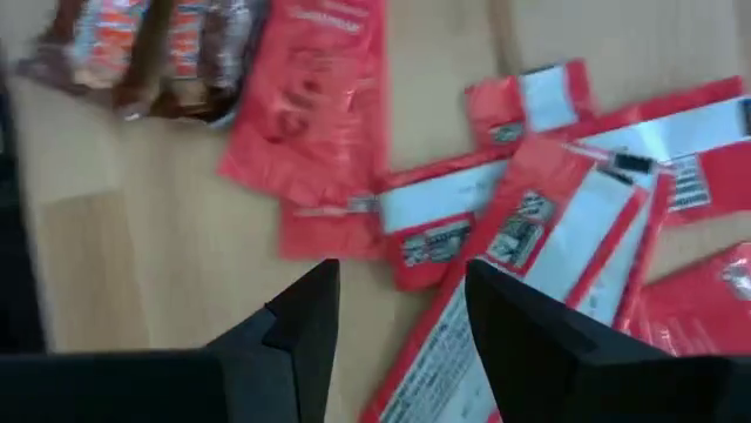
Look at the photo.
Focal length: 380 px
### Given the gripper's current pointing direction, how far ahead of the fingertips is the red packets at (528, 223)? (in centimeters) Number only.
3.9

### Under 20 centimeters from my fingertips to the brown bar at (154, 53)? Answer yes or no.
Yes.

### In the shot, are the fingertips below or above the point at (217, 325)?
Above.

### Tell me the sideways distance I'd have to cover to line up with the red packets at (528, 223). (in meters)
0.048 to the right

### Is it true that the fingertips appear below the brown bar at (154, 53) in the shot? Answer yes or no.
Yes.

